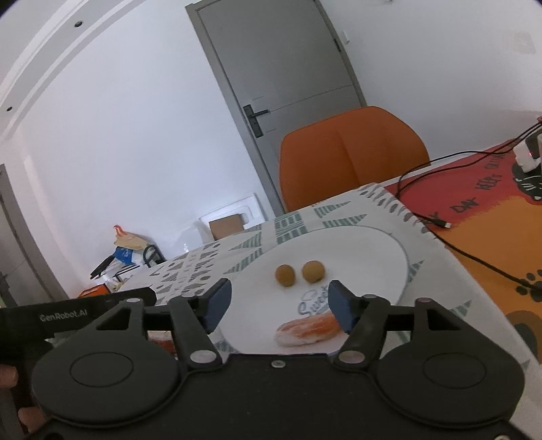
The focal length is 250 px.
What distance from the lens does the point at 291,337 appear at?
0.208 m

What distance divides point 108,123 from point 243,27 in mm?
1232

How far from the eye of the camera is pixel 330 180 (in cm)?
74.7

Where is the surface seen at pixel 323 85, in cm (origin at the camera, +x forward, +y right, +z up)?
(149.3, 30.0, 92.2)

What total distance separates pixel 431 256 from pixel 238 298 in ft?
0.731

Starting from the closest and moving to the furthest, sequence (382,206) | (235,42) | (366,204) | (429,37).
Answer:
(382,206) < (366,204) < (429,37) < (235,42)

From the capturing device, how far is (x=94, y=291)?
190.6cm

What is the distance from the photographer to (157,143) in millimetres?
1618

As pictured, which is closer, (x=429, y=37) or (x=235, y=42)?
(x=429, y=37)

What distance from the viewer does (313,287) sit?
289 millimetres

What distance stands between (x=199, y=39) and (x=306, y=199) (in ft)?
4.899

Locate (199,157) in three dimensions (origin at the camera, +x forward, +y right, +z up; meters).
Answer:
(1.665, -0.550, 0.455)

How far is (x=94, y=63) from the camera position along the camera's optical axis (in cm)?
133.5

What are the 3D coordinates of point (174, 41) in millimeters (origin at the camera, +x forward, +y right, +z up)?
(1341, -738, 1293)

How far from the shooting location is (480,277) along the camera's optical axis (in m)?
0.188

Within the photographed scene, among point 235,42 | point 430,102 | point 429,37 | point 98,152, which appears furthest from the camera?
point 98,152

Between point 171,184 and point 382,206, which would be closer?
point 382,206

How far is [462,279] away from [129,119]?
204.0 cm

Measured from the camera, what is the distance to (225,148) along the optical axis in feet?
5.403

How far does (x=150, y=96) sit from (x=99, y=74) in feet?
1.945

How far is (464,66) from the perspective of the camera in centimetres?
52.0

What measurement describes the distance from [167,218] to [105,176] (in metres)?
0.658

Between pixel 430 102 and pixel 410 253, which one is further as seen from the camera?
pixel 430 102
